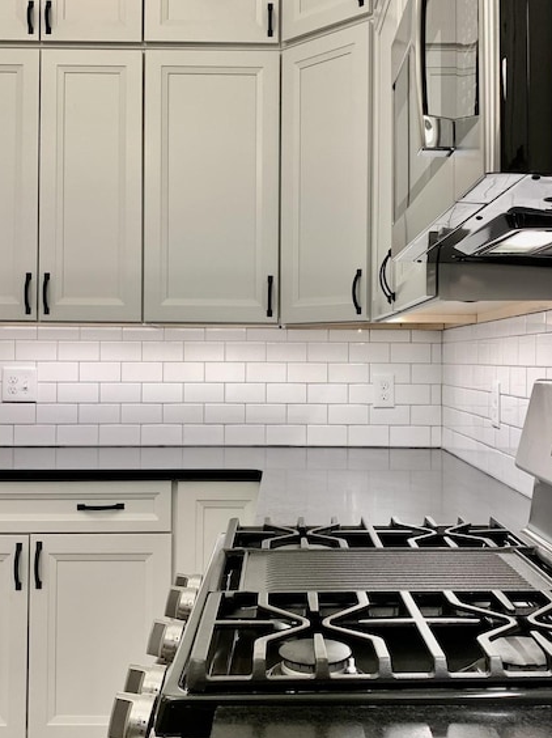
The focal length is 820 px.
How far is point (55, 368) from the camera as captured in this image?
3005 mm

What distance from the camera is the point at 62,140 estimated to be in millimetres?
2700

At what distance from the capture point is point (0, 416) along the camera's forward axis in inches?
119

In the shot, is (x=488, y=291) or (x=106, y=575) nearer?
(x=488, y=291)

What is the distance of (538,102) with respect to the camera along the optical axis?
2.80ft

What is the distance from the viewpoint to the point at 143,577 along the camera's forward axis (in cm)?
245

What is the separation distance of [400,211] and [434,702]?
943mm

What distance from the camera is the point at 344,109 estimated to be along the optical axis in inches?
101

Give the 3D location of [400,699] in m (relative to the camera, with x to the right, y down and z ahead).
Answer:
(0.12, 0.31, 0.77)

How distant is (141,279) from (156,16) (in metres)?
0.87

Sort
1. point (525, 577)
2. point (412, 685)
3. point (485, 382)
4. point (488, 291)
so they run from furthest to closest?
point (485, 382) > point (488, 291) > point (525, 577) > point (412, 685)

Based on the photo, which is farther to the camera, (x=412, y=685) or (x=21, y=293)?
(x=21, y=293)

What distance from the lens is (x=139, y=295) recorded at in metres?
2.72

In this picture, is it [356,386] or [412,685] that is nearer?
[412,685]

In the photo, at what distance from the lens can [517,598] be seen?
1062 millimetres

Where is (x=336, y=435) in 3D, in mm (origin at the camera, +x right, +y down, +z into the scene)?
(224, 242, 3012)

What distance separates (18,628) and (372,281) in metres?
1.48

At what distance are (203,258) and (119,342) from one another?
517 mm

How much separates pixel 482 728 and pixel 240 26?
2458mm

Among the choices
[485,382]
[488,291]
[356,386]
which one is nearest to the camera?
[488,291]

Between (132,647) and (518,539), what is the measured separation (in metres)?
1.44

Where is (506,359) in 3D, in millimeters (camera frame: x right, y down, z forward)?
(607, -26, 2135)

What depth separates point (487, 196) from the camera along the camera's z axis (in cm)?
95
